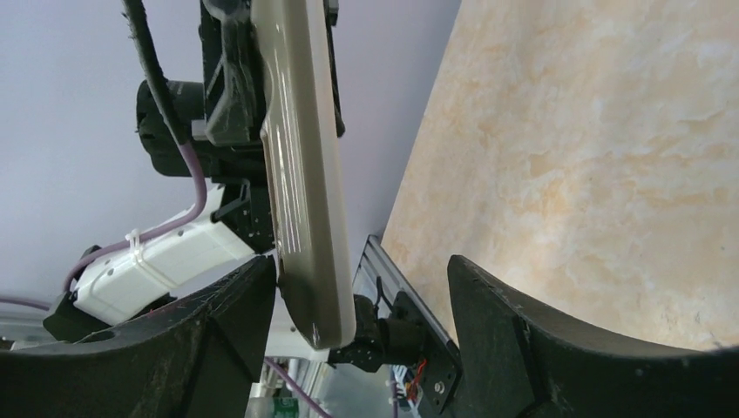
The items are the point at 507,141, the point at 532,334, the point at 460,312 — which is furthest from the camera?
the point at 507,141

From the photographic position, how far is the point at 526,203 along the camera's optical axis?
0.415 metres

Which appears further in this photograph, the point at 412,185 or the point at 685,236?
the point at 412,185

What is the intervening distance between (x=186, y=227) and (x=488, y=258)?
1.091 feet

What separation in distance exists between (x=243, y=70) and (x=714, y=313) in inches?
12.29

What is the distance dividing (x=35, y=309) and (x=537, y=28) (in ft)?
3.021

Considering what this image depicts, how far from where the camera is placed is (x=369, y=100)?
28.44 inches

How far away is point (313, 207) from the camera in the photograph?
12.0 centimetres

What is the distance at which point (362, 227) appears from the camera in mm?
808

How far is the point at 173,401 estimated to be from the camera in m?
0.071

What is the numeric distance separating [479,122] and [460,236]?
16.2 centimetres

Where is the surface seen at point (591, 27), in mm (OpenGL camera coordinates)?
(226, 188, -381)

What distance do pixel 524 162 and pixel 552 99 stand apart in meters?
0.073

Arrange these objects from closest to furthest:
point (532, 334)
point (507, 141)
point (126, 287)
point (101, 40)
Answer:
point (532, 334) < point (126, 287) < point (507, 141) < point (101, 40)

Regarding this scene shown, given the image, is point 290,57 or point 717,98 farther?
point 717,98

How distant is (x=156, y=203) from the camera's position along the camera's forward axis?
2.203 feet

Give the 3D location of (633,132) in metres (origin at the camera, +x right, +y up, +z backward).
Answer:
(0.224, 0.067, -0.317)

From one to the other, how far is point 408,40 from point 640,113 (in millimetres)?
483

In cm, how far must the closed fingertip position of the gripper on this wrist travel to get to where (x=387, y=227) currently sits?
59.2

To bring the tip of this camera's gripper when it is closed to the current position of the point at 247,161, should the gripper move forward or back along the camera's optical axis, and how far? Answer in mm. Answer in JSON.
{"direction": "forward", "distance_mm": 158}

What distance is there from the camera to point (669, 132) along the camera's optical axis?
0.290 meters

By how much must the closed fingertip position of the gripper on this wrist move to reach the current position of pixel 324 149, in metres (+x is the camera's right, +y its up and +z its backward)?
(-0.010, 0.040, 0.029)

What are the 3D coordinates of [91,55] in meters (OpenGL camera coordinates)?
(-0.430, 0.241, -0.574)

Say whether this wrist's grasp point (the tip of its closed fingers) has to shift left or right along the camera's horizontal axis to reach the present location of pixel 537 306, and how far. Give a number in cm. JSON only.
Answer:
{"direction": "right", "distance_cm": 4.6}

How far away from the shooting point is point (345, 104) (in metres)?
0.713

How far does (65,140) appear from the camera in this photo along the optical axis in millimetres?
602

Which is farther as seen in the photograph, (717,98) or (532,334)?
(717,98)
